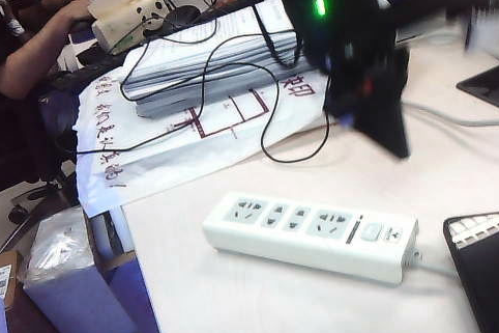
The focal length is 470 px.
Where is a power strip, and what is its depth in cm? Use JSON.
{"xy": [365, 244], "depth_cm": 39.0}
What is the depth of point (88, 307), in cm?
126.1
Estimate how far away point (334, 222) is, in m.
0.417
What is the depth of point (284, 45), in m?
0.661
